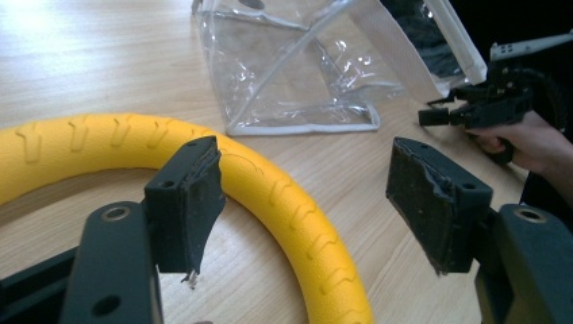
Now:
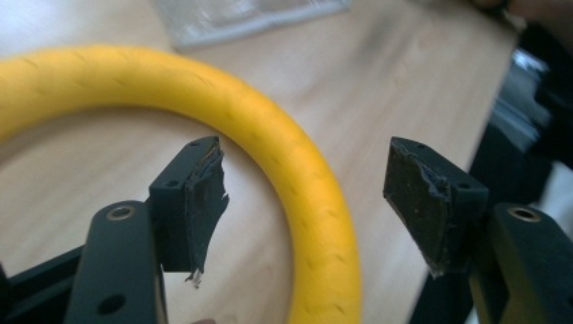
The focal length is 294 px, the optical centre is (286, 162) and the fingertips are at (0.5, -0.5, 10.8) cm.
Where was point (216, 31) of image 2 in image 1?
[265, 127]
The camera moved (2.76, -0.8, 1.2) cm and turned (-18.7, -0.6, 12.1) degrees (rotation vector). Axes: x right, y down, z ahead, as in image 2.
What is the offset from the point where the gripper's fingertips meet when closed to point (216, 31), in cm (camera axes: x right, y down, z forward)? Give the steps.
In image 1: (265, 127)
Lens distortion: small
Without the rotation = (265, 127) rotated by (18.7, 0.6, -12.1) degrees = (248, 28)
Shift in x = 248 - 216 = 32 px
Pixels from centre = 248 - 286 = -38 px
Depth = (focal length × move right - pixels from centre × move ahead) / shift = (294 × 2.76 - (-38) × 1.2) / 32 = (811.44 - (-45.6)) / 32 = 857.04 / 32 = 26.8 cm
Right of the camera = (x - centre x) × depth / focal length = (216 - 286) × 26.8 / 294 = -6.4 cm
Down from the camera = (y - centre y) × depth / focal length = (31 - 162) × 26.8 / 294 = -11.9 cm
Offset = (right, down, depth) - fingertips = (-6.4, -11.9, 26.8) - (0.5, -0.5, 10.8) = (-6.9, -11.4, 16.0) cm
Between the fingers? no
